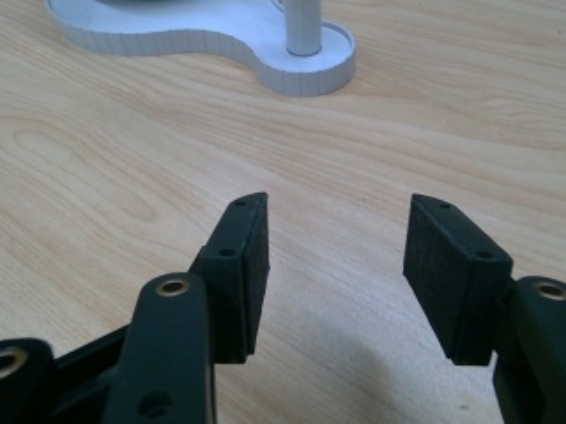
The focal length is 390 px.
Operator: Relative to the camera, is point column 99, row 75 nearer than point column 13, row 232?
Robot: No
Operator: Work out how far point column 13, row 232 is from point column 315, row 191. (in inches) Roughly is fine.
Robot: 5
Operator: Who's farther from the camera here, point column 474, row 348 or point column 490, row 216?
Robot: point column 490, row 216
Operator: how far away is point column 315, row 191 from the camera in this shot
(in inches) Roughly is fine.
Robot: 7
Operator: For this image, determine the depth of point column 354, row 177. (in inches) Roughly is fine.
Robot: 7
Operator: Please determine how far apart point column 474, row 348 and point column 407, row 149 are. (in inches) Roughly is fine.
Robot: 5
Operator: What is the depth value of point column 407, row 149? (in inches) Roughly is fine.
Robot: 7
